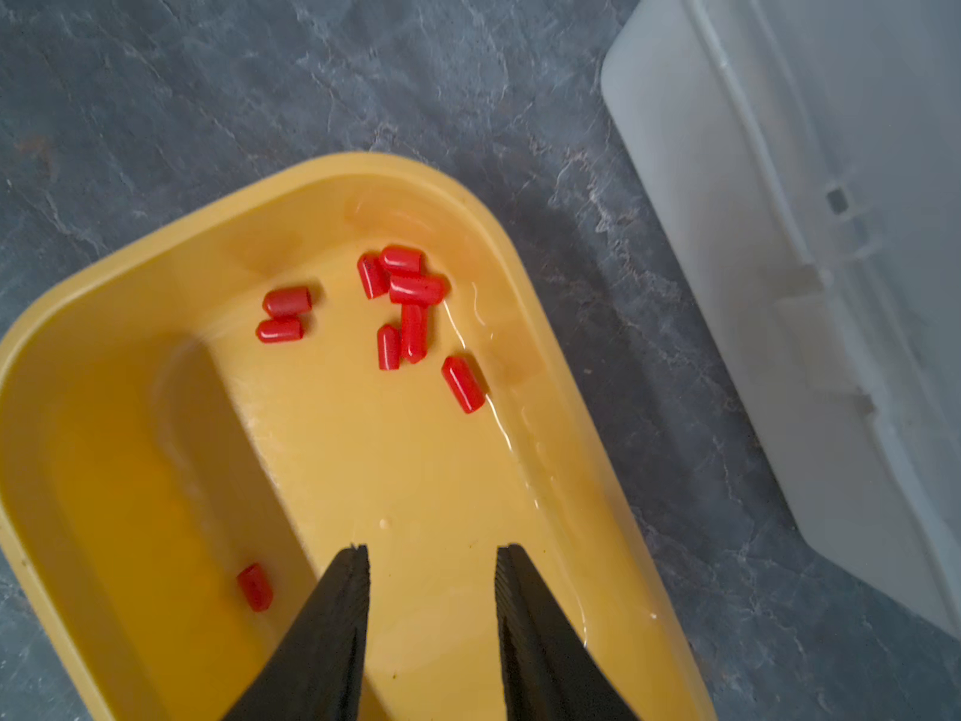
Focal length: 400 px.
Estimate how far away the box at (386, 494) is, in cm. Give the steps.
Real span ≈ 16.2 cm
Endpoints: (51, 640), (586, 408)
Span in pixels = √((586 - 51)² + (640 - 408)²) = 583 px
Depth = focal length × real span / span in pixels = 400 × 16.2 / 583 = 11.1 cm
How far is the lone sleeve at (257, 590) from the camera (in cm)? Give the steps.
Real span ≈ 1.9 cm
Endpoints: (246, 567), (267, 609)
Span in pixels = √((267 - 246)² + (609 - 567)²) = 47 px
Depth = focal length × real span / span in pixels = 400 × 1.9 / 47 = 16.2 cm
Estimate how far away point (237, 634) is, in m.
0.163
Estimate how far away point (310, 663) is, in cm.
6.2
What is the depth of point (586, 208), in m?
0.188
